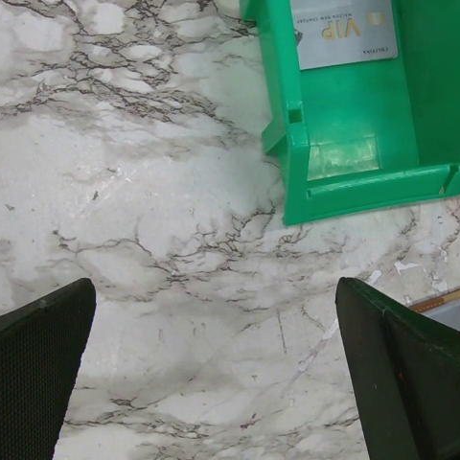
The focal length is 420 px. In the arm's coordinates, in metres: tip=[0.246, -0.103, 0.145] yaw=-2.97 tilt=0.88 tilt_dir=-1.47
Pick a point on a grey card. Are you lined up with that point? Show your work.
Grey card: at (343, 28)
Where the gripper would land if it went straight down: (205, 262)
Offset right in the image: about 0.095 m
Offset up in the image: about 0.159 m
Image right, in the arm's axes = (cos(yaw), sin(yaw)) = (cos(-2.97), sin(-2.97)) = (-0.985, -0.171)
Image up, in the arm's axes = (-sin(yaw), cos(yaw)) = (0.171, -0.985)
Move = offset right * image right + offset up * image up = 0.095 * (-0.985, -0.171) + 0.159 * (0.171, -0.985) = (-0.066, -0.173) m
New position = tip + move = (0.246, -0.103) + (-0.066, -0.173) = (0.180, -0.276) m
Distance to move = sqrt((-0.066)^2 + (-0.173)^2) = 0.185 m
Lined up (within 0.02 m)? 0.185 >= 0.02, so no
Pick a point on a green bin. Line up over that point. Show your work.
Green bin: at (382, 129)
Where the gripper would land if it went straight down: (205, 262)
Offset right in the image: about 0.124 m
Offset up in the image: about 0.092 m
Image right, in the arm's axes = (cos(yaw), sin(yaw)) = (cos(-2.97), sin(-2.97)) = (-0.985, -0.171)
Image up, in the arm's axes = (-sin(yaw), cos(yaw)) = (0.171, -0.985)
Move = offset right * image right + offset up * image up = 0.124 * (-0.985, -0.171) + 0.092 * (0.171, -0.985) = (-0.106, -0.112) m
New position = tip + move = (0.246, -0.103) + (-0.106, -0.112) = (0.140, -0.215) m
Distance to move = sqrt((-0.106)^2 + (-0.112)^2) = 0.154 m
Already lined up (within 0.02 m)? 0.154 >= 0.02, so no
